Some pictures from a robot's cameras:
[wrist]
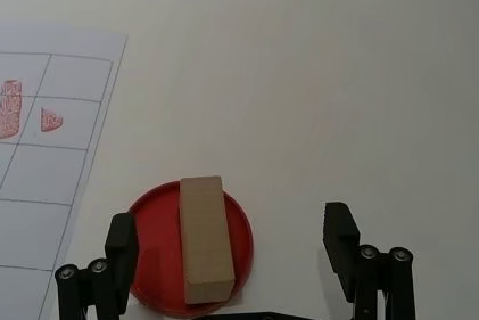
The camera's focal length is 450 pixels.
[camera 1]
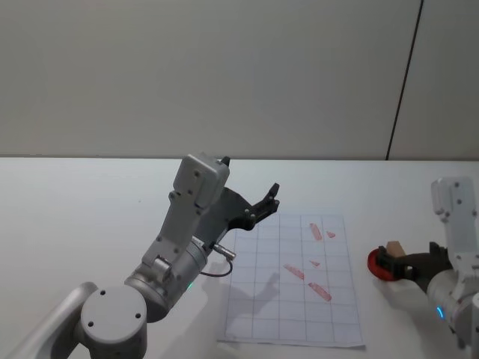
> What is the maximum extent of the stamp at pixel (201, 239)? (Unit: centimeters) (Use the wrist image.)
5.4 cm
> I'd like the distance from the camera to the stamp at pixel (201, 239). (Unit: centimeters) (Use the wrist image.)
18.8 cm
